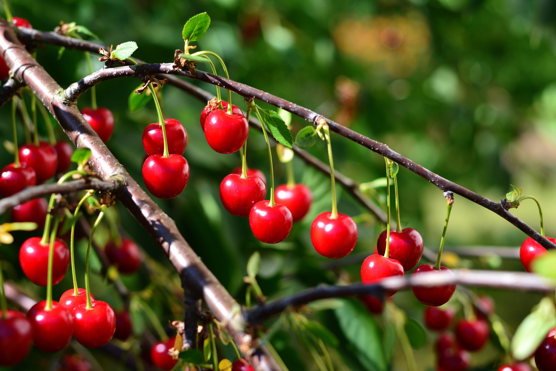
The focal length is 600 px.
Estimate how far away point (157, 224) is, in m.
0.263
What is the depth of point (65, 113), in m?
0.273
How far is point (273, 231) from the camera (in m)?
0.277
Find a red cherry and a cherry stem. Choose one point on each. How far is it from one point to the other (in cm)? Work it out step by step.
Red cherry: pixel (50, 326), depth ≈ 25.2 cm
Cherry stem: pixel (88, 253), depth ≈ 26.7 cm
Difference in the image plane ≈ 3.1 cm
Depth difference = 26.7 - 25.2 = 1.5 cm
Total distance = sqrt(difference in the image plane^2 + depth difference^2) = sqrt(3.1^2 + 1.5^2) = 3.4 cm
